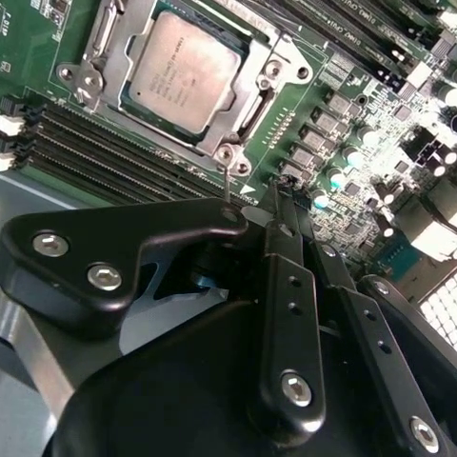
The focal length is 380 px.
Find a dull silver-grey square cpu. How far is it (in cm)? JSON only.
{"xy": [185, 76], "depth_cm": 16.7}
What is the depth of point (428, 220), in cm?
18.9
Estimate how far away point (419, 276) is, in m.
0.213
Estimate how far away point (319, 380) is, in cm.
6.7
